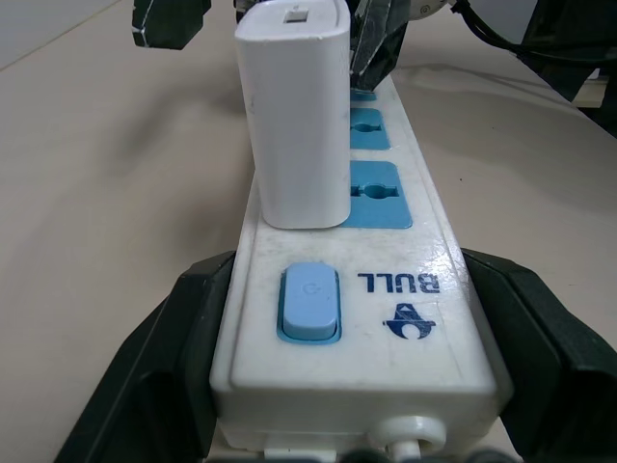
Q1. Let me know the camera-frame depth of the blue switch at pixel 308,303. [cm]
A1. around 7.4 cm

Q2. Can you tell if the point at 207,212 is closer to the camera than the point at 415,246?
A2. no

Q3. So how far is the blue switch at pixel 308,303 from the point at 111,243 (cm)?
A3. around 9.5 cm

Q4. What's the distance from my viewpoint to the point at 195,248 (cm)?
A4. around 13.5 cm

